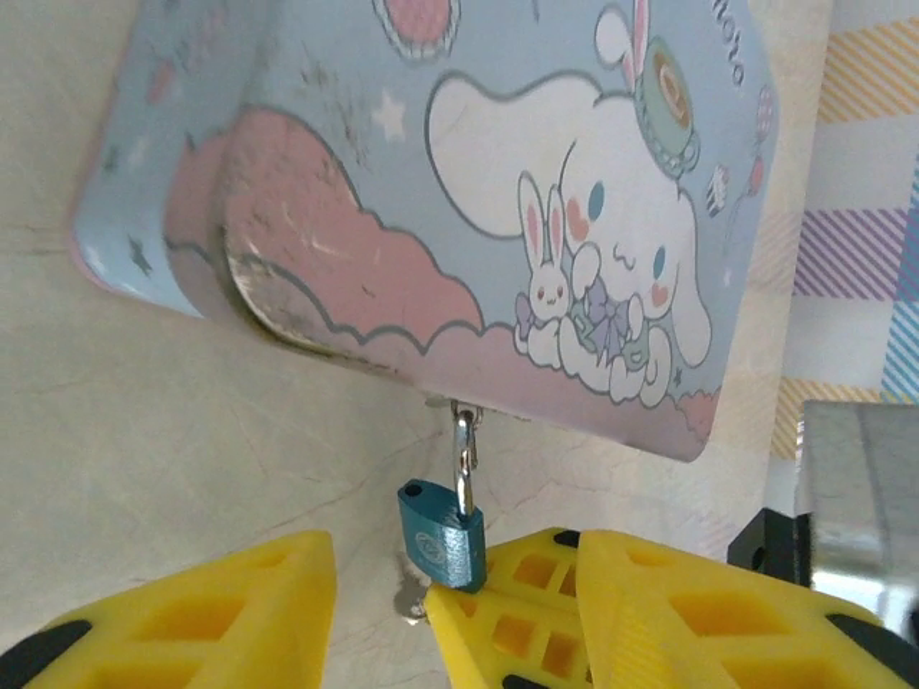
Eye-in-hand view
**Question:** What distance is the padlock from the robot's fingertips? Tell me briefly.
**Answer:** Looks like 4.9 cm.

